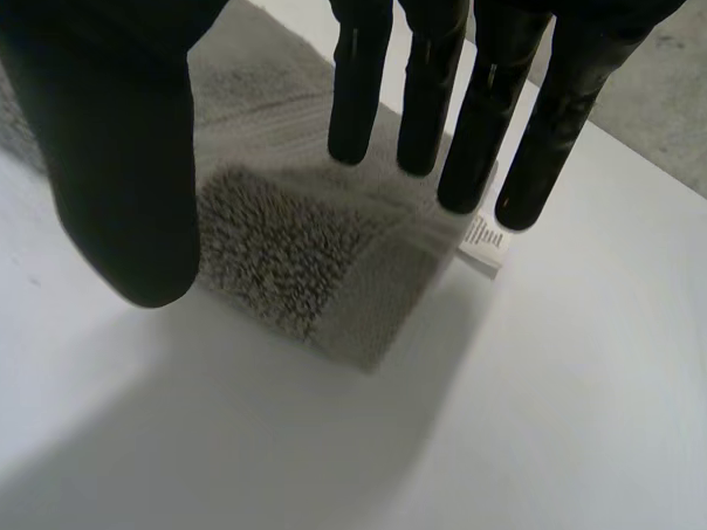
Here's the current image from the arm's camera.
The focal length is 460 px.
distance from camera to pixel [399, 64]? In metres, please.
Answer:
0.417
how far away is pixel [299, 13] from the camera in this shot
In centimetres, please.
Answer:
38.3
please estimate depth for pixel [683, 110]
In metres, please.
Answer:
0.512
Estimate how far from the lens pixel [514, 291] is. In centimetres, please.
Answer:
23.5
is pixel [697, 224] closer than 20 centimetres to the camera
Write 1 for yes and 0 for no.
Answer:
0
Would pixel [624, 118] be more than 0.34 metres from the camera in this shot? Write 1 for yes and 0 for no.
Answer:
1
